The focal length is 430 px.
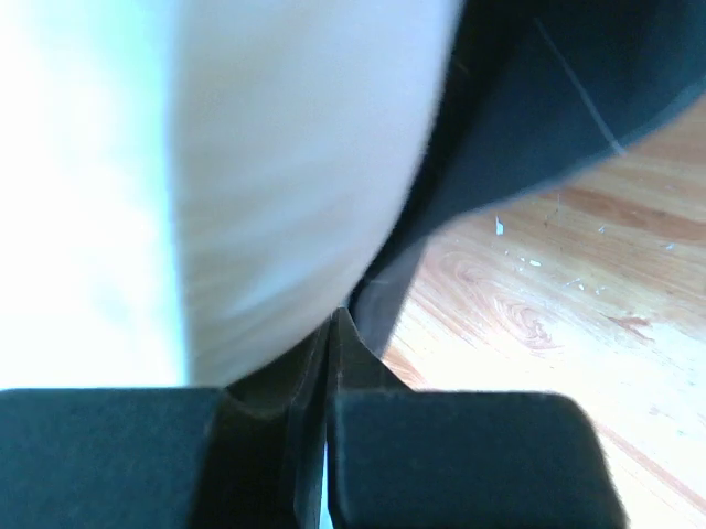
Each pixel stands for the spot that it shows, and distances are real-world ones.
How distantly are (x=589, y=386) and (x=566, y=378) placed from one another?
17 millimetres

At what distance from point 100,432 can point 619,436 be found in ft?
1.076

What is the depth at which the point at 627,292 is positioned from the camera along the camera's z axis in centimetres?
26.3

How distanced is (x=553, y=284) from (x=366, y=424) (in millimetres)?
309

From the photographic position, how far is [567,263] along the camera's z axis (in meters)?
0.295

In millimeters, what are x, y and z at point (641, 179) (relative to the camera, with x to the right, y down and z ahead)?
(171, -49, 249)

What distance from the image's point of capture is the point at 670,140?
23.5 cm

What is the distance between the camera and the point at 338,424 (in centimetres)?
3.3

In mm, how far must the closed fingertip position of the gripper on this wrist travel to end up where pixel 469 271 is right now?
251

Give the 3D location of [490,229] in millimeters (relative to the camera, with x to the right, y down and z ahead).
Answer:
(115, -26, 350)

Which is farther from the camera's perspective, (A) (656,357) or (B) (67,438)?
(A) (656,357)

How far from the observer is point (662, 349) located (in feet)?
0.817

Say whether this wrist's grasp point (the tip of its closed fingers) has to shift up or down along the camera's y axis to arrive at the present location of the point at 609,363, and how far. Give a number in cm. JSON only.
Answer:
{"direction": "down", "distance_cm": 4.7}

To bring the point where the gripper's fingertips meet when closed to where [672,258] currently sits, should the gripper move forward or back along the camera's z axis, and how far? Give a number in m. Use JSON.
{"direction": "forward", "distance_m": 0.091}

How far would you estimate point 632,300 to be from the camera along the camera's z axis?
0.855ft

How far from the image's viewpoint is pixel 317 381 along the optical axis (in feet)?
0.289

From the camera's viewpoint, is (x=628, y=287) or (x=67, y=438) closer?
(x=67, y=438)

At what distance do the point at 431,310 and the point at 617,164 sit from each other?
21.2cm

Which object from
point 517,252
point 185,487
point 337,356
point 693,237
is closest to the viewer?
point 185,487

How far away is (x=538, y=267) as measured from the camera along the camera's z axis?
315 millimetres

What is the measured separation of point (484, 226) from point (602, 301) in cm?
10.9

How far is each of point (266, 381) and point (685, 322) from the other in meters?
0.256

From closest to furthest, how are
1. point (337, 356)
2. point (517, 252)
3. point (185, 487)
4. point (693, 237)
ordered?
point (185, 487), point (337, 356), point (693, 237), point (517, 252)

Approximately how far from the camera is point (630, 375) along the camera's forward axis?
0.875 feet

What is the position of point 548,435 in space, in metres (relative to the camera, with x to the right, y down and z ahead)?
(0.015, 0.013, 0.032)

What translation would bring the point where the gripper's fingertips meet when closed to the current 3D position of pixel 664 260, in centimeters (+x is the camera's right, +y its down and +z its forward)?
(18.7, -2.0, 9.5)
